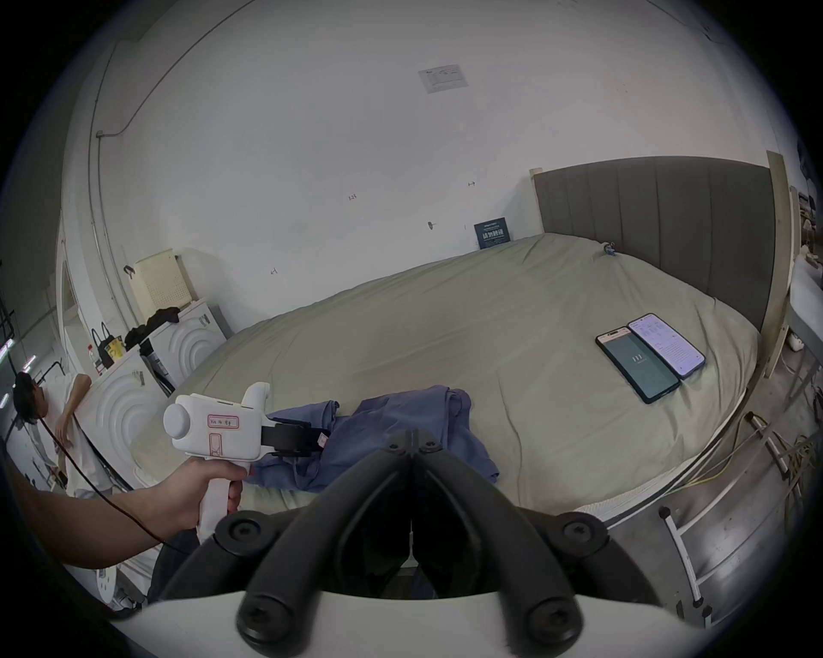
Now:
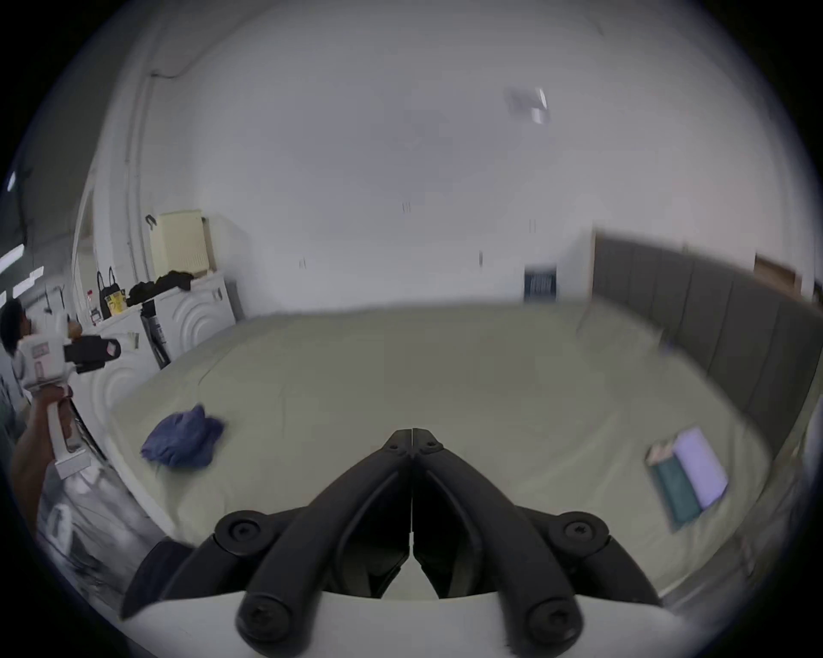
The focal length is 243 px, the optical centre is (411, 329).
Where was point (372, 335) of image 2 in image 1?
[341, 313]
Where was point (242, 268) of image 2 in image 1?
[221, 291]
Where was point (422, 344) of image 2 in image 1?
[382, 308]
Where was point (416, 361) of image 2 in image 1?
[376, 321]
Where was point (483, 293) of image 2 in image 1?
[440, 255]
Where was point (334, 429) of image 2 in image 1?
[309, 386]
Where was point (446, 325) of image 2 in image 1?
[404, 288]
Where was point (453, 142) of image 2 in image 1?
[380, 127]
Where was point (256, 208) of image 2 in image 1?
[221, 233]
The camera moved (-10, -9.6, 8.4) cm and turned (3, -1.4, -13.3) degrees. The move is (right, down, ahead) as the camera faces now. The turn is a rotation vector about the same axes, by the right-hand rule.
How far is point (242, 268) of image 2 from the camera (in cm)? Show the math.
In image 1: (221, 291)
Lens distortion: too large to triangulate
Depth by eye ≈ 136.4 cm
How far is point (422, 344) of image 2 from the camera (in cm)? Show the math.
In image 1: (382, 308)
Lens distortion: small
Corrected for the turn = (382, 308) rotated by (-3, 1.4, 13.3) degrees = (392, 315)
Disparity in x = 392 - 422 = -30 px
Pixels from centre = 392 - 411 = -19 px
Depth = (focal length * move right - pixels from centre * move ahead) / disparity = (243 * (-10) - (-19) * 8.4) / (-30) = (-2430 - (-159.6)) / (-30) = -2270.4 / (-30) = 75.7 cm
